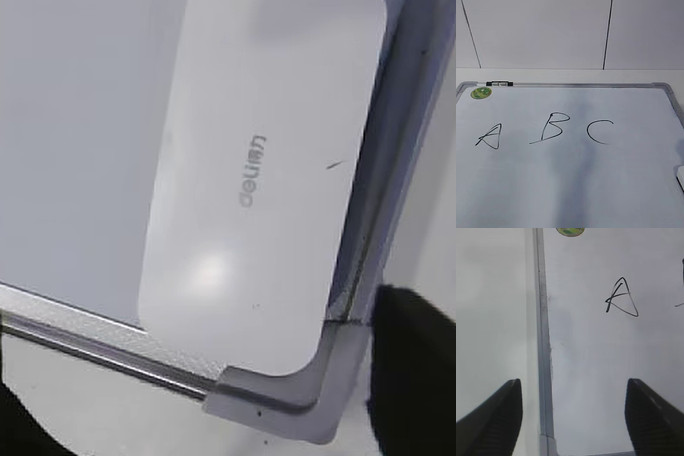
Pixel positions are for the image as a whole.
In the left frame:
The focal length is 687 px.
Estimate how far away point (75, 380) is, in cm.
28.3
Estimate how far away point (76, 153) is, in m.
0.269
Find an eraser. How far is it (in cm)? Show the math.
Position in the image: (262, 166)
Opposite edges: (162, 144), (351, 181)
Size in pixels = sqrt((351 - 162)**2 + (181 - 144)**2) = 193 px
Physical size ~ 6.3 cm
Distance from the camera = focal length * physical size / size in pixels = 687 * 6.3 / 193 = 22.4 cm
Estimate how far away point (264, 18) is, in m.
0.221
